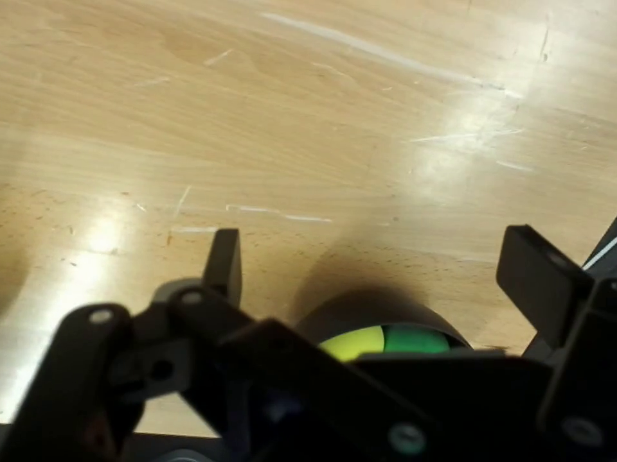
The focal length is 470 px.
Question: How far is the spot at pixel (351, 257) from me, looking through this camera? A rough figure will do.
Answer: That's 0.37 m.

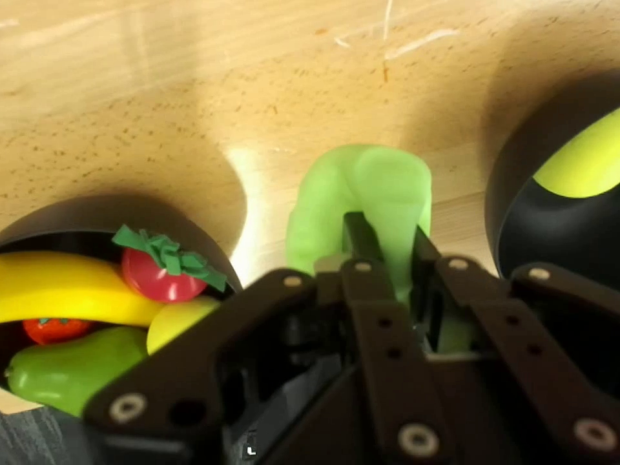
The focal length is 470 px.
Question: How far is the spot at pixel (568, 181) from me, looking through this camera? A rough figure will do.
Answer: That's 0.28 m.

